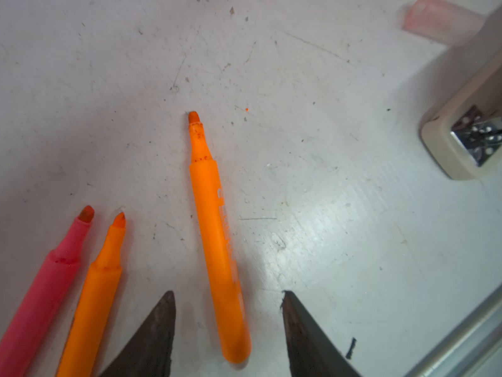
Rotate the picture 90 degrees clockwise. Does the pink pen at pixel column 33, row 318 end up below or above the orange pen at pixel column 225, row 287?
above
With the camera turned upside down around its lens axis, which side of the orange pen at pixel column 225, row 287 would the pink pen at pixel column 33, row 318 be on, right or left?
right
